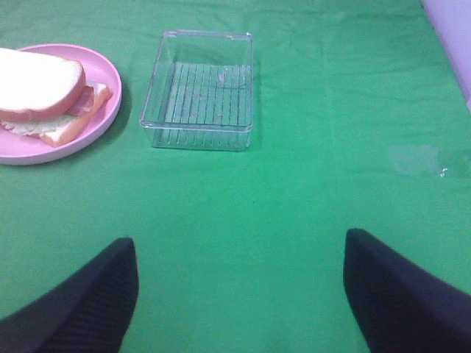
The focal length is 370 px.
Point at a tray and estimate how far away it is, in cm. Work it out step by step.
Location: (199, 88)
Endpoints: (148, 88), (254, 92)
Apparent span = √((254 - 148)² + (92 - 88)²) = 106 px
Real span ≈ 14.5 cm
Distance = focal length × real span / apparent span = 370 × 14.5 / 106 = 50.6 cm
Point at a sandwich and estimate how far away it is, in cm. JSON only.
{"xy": [44, 91], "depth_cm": 43.9}
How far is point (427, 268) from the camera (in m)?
0.370
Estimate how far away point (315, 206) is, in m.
0.411
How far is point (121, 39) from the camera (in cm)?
59.8
